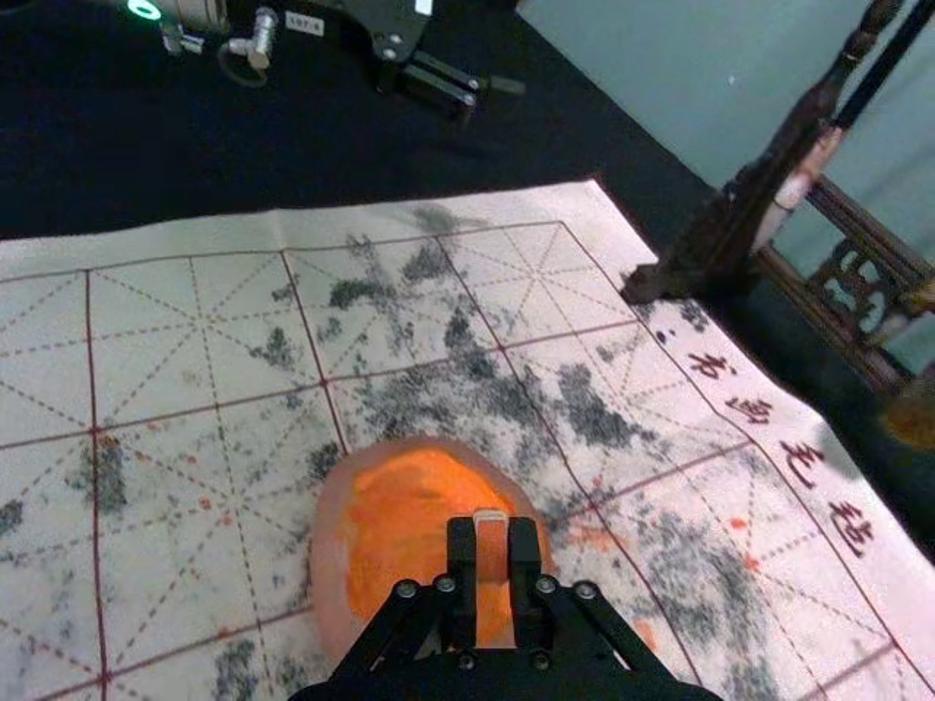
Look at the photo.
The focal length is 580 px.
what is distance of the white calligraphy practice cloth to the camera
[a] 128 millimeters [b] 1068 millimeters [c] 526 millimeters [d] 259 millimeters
[d]

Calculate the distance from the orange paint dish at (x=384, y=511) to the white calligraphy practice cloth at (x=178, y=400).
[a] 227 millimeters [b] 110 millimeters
[b]

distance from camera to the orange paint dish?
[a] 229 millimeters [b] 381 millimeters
[a]

